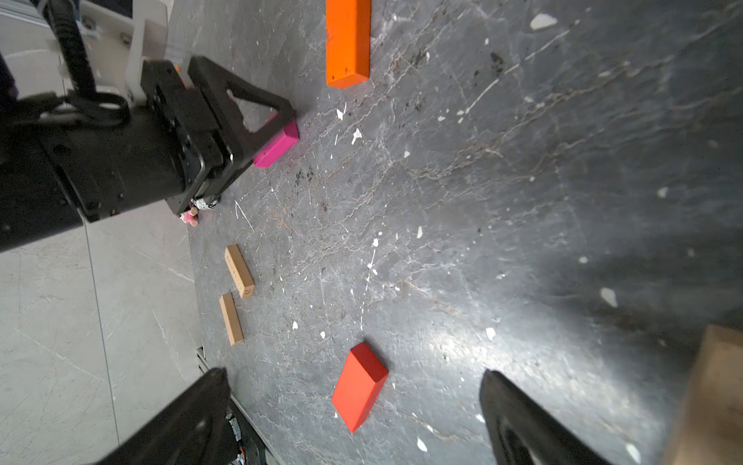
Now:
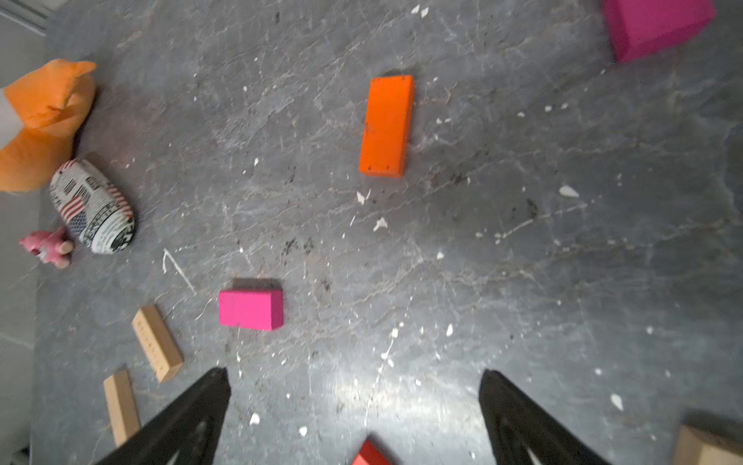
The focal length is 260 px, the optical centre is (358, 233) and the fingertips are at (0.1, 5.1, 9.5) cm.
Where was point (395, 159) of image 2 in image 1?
[352, 58]
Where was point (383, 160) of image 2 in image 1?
[342, 64]
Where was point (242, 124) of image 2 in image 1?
[259, 78]
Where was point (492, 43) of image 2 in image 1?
out of view
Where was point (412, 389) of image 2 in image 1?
[393, 295]
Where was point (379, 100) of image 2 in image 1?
[335, 1]
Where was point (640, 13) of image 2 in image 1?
out of view
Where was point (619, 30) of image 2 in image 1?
out of view
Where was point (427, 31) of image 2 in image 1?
out of view
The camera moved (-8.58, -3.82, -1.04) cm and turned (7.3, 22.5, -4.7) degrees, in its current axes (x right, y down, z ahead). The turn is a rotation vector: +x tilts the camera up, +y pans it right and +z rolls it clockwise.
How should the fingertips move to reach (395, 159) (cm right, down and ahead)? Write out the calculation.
Match in image 1: (352, 58)
Lens distortion: small
Without the rotation = (352, 58) rotated by (-7.3, -22.5, 4.7) degrees = (262, 88)
Shift in x = 262 − 395 = -133 px
Pixels from centre = 262 − 358 = -96 px
Depth = (focal length × move right − pixels from centre × move ahead) / shift = (260 × (-8.58) − (-96) × (-1.04)) / (-133) = (-2230.8 − 99.84) / (-133) = -2330.64 / (-133) = 17.5 cm
Right of the camera ≈ 2.5 cm
Down from the camera ≈ -4.7 cm
Offset = (right, down, depth) − fingertips = (2.5, -4.7, 17.5) − (0.1, 5.1, 9.5) = (2.4, -9.8, 8.0) cm
Between the fingers? no
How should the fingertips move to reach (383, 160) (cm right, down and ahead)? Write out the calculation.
Match in image 1: (342, 64)
Lens distortion: small
Without the rotation = (342, 64) rotated by (-7.3, -22.5, 4.7) degrees = (250, 90)
Shift in x = 250 − 383 = -133 px
Pixels from centre = 250 − 358 = -108 px
Depth = (focal length × move right − pixels from centre × move ahead) / shift = (260 × (-8.58) − (-108) × (-1.04)) / (-133) = (-2230.8 − 112.32) / (-133) = -2343.12 / (-133) = 17.6 cm
Right of the camera ≈ 1.7 cm
Down from the camera ≈ -4.6 cm
Offset = (right, down, depth) − fingertips = (1.7, -4.6, 17.6) − (0.1, 5.1, 9.5) = (1.6, -9.7, 8.1) cm
Between the fingers? no
